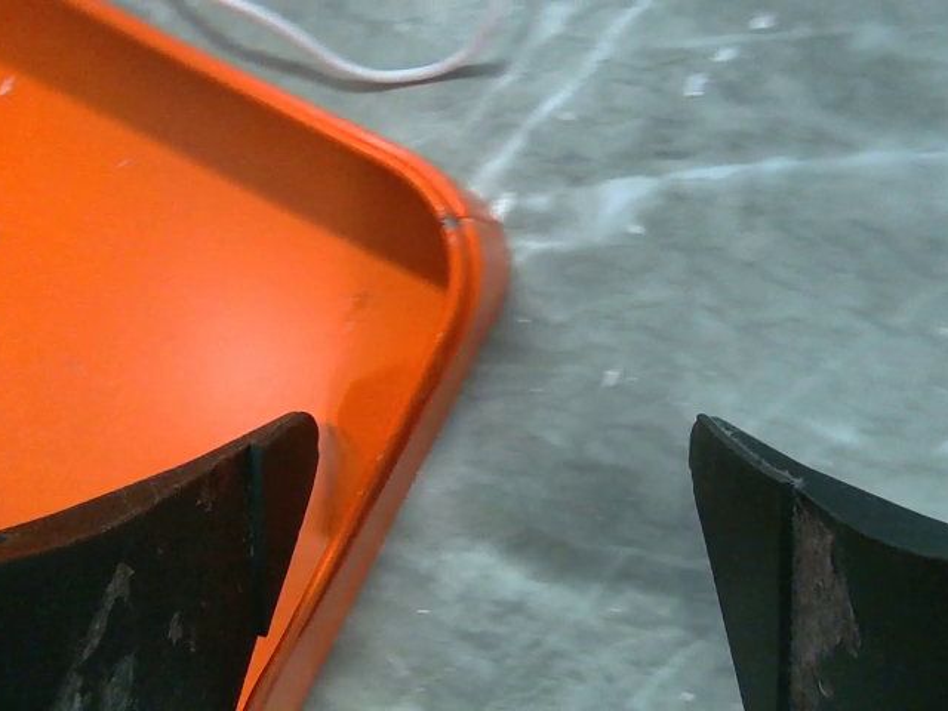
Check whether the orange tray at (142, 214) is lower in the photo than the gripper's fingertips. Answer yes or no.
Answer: No.
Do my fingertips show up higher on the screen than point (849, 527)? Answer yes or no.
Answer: Yes.
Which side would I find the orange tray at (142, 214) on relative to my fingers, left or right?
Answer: Left.
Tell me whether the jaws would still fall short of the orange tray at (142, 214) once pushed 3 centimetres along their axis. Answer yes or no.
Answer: Yes.
